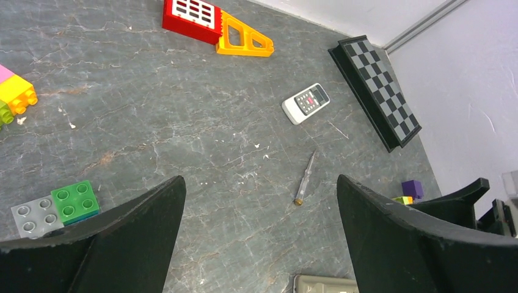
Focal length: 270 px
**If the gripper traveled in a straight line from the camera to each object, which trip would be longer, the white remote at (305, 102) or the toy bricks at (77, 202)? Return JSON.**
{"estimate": "the white remote"}

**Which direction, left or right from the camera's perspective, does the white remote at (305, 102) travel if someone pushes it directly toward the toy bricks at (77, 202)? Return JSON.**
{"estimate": "left"}

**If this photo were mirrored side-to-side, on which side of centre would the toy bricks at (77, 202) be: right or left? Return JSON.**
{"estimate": "right"}

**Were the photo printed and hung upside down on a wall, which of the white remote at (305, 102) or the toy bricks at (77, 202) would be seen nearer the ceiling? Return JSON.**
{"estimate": "the toy bricks"}

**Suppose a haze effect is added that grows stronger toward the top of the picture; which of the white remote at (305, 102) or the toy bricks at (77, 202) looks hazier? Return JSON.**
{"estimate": "the white remote"}

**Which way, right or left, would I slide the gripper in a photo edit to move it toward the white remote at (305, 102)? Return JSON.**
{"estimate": "right"}

